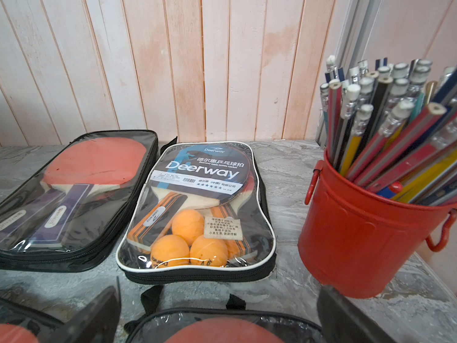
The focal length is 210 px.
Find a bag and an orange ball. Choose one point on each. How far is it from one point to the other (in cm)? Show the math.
Bag: pixel (53, 227), depth ~ 24.0 cm
Orange ball: pixel (209, 251), depth ~ 20.7 cm
Difference in the image plane ~ 18.4 cm
Depth difference = 24.0 - 20.7 = 3.3 cm
Straight-line distance = sqrt(difference in the image plane**2 + depth difference**2) = sqrt(18.4**2 + 3.3**2) = 18.7 cm
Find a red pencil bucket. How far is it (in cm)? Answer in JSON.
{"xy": [364, 232], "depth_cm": 16.1}
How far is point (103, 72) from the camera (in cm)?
41.1
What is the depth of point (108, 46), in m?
0.389
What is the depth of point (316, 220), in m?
0.199
